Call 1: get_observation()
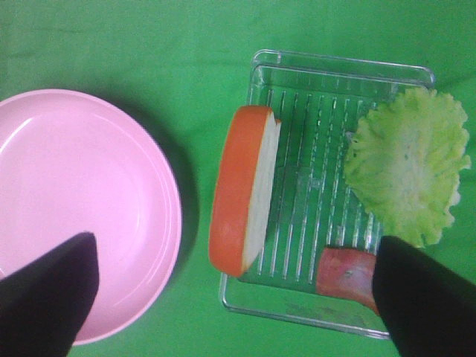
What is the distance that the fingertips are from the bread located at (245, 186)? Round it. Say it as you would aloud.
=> three inches
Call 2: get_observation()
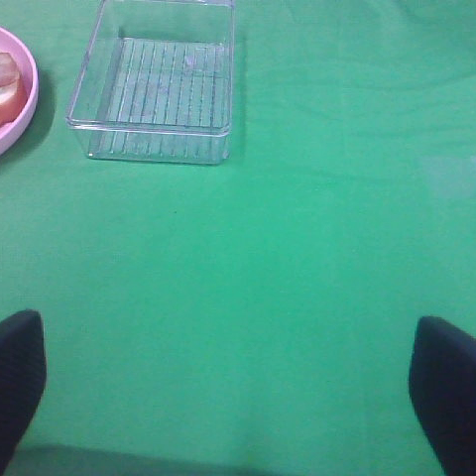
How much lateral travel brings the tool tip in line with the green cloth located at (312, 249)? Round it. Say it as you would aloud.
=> three inches to the right
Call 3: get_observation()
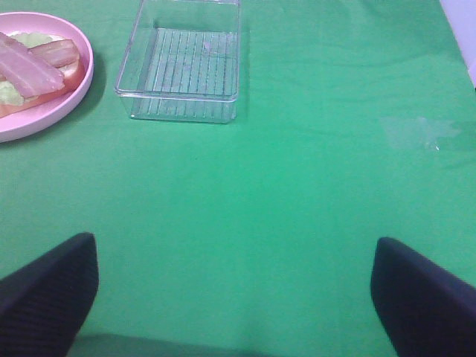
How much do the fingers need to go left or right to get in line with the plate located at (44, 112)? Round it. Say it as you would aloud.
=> eight inches to the left
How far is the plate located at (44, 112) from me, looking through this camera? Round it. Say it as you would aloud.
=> seventeen inches
